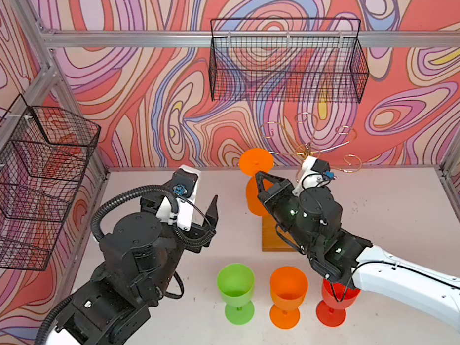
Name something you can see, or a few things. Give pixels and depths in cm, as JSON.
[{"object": "green wine glass", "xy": [236, 281], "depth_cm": 83.9}]
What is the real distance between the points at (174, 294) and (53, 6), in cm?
79.3
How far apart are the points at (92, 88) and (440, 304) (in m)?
1.023
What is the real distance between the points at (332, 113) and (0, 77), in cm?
87.0
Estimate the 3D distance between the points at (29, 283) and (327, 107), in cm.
94.6
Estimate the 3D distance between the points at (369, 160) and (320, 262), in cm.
77.2
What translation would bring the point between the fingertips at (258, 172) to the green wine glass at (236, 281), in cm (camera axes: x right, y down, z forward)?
-5.2, 24.4, 8.5
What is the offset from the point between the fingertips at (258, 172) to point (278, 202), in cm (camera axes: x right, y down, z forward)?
3.7, 6.2, -7.9
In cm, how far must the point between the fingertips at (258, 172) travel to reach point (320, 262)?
24.6
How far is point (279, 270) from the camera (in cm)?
80.2
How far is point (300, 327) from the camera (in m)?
0.891
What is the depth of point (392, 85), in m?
1.046
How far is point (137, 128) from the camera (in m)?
1.153
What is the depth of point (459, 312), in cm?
46.6
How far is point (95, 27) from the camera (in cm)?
92.1
